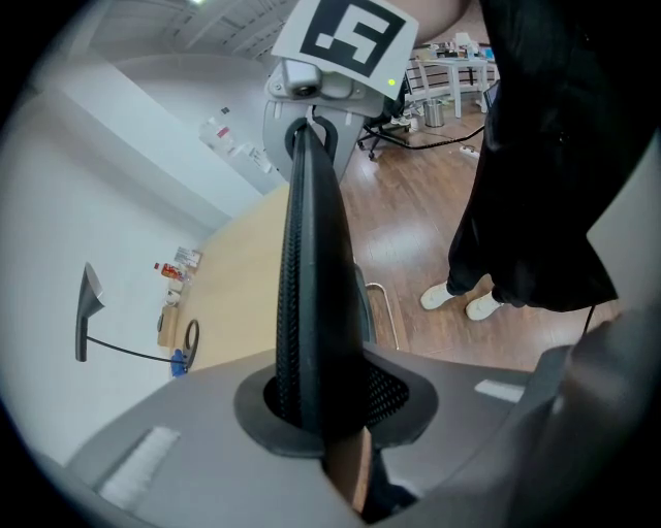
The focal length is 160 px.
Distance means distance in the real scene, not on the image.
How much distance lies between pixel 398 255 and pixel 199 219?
1567mm

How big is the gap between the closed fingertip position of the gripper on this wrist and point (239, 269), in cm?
48.5

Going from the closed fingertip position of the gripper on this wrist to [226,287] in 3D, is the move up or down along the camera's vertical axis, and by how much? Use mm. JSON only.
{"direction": "down", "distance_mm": 34}

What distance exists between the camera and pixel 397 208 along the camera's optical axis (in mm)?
1163

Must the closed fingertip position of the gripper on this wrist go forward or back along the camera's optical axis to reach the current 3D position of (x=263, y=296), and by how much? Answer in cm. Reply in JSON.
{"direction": "forward", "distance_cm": 26.6}

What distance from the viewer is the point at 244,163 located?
55.95 inches

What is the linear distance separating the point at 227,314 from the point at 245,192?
1349mm

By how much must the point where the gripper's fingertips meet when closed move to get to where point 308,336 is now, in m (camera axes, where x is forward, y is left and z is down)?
(-0.051, 0.016, -0.023)

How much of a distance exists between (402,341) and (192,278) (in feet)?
4.102

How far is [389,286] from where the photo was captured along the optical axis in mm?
971

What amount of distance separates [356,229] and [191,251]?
1.172 metres

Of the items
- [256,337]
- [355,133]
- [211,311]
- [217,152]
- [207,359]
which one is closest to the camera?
[355,133]

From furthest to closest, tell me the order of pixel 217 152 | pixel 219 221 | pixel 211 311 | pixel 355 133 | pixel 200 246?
1. pixel 217 152
2. pixel 219 221
3. pixel 200 246
4. pixel 211 311
5. pixel 355 133

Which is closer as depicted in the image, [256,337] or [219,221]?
[256,337]

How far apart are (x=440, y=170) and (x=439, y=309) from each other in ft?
3.951

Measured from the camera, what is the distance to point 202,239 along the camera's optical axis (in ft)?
3.529

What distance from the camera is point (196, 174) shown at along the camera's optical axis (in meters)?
0.856

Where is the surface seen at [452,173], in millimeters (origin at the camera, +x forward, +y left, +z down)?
(1026, -1076, -774)

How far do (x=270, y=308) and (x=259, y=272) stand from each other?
0.400 feet

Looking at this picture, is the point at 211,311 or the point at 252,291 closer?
the point at 252,291

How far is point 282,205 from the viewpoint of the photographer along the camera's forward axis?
506 millimetres

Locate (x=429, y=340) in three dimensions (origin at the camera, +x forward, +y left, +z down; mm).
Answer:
(739, -569, 450)

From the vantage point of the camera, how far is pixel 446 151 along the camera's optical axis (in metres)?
1.133

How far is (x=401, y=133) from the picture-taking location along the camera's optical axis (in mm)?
1535

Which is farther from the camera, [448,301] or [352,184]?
[352,184]

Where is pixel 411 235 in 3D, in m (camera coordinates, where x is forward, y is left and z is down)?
(1.024, -0.588, -0.192)

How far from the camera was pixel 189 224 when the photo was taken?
979 mm
